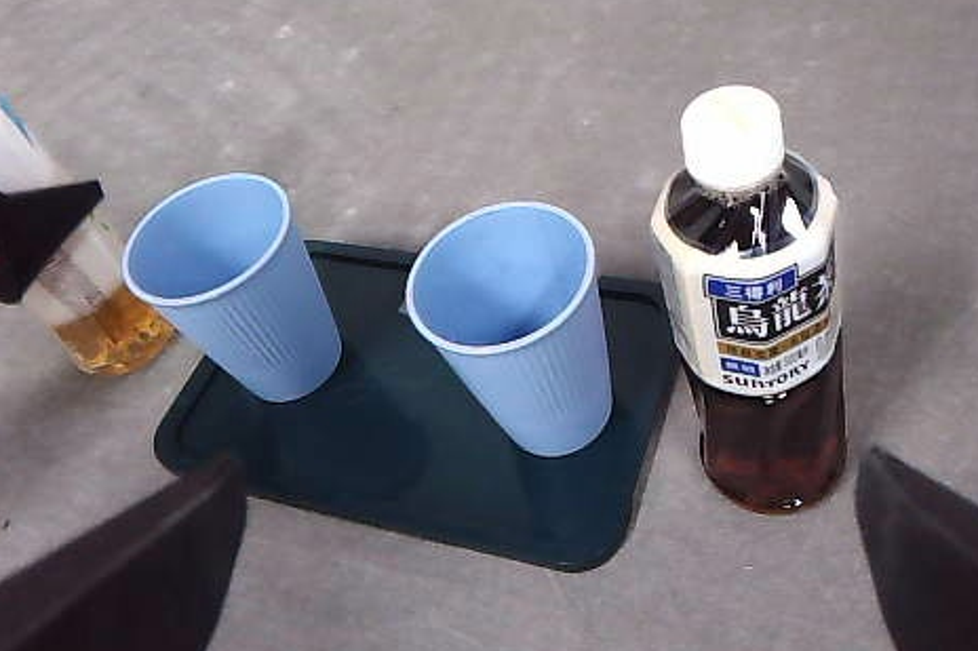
Does the tray near (386, 445) lie closer than 580 mm to the tips of the claw?
Yes
